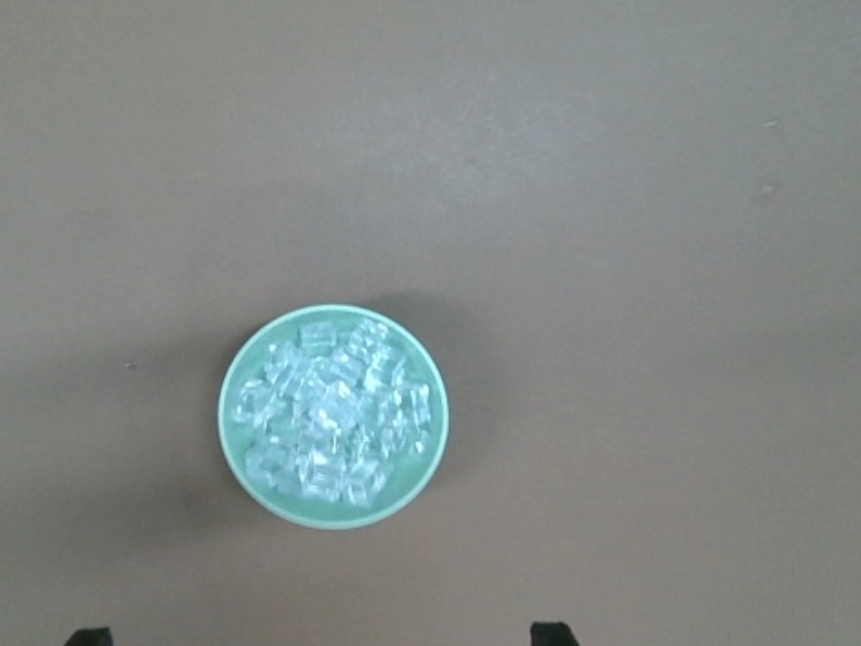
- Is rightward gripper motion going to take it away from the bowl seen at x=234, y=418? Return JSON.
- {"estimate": true}
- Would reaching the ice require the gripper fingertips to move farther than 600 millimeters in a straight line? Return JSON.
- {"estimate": false}
